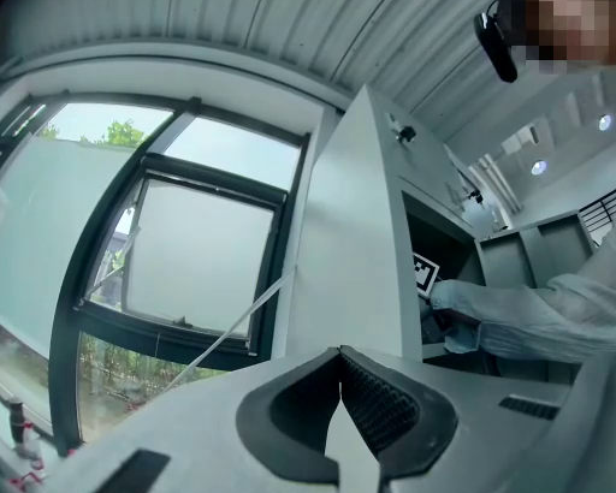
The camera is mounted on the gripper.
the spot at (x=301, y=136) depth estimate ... 136.5 centimetres
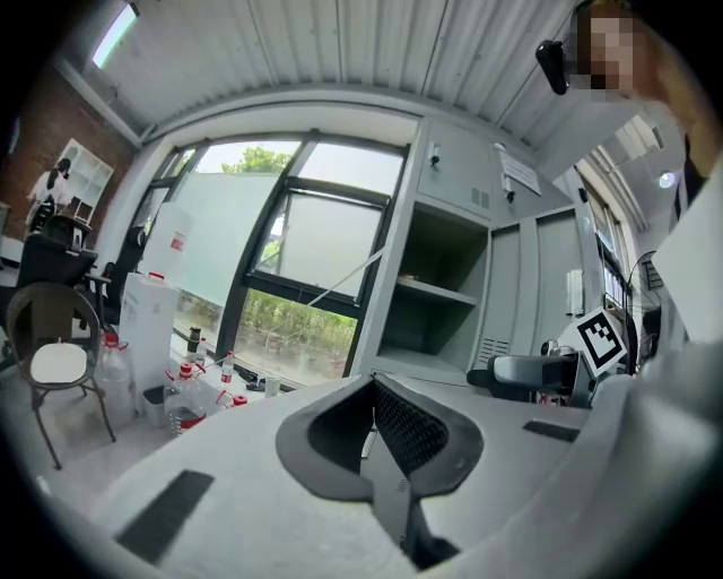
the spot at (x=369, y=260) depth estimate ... 82.7 centimetres
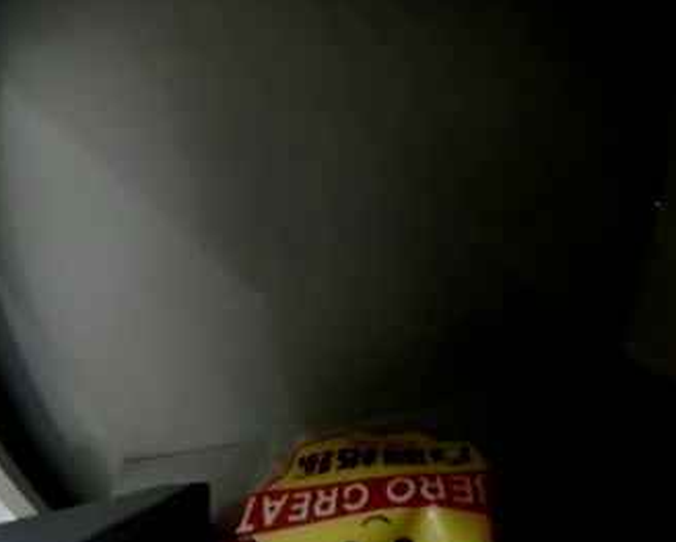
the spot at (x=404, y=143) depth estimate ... 10.9 centimetres
